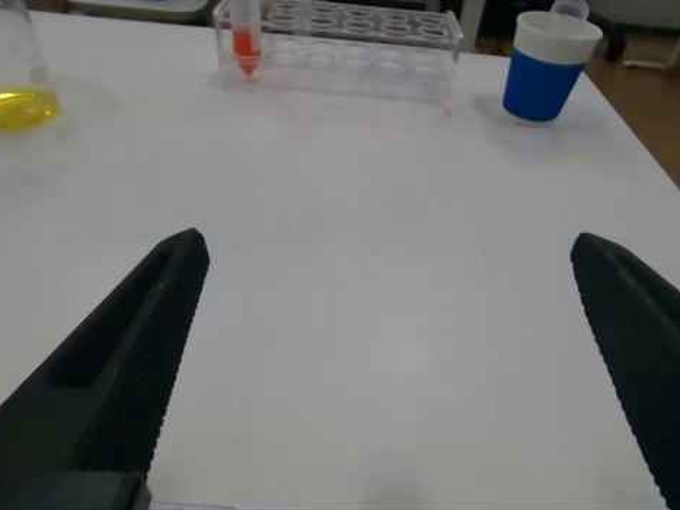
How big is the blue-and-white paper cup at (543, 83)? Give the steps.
Real span ≈ 9.0 cm
Opposite edges: (534, 122), (558, 30)
Span in pixels = √((558 - 534)² + (122 - 30)²) = 95 px
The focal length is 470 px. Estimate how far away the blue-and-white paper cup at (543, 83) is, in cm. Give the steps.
Distance = focal length × real span / span in pixels = 470 × 9.0 / 95 = 44.5 cm
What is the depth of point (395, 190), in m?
0.39
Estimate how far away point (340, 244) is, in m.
0.34
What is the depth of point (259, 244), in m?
0.33
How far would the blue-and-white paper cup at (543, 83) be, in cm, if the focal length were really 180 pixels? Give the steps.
Distance = focal length × real span / span in pixels = 180 × 9.0 / 95 = 17.1 cm
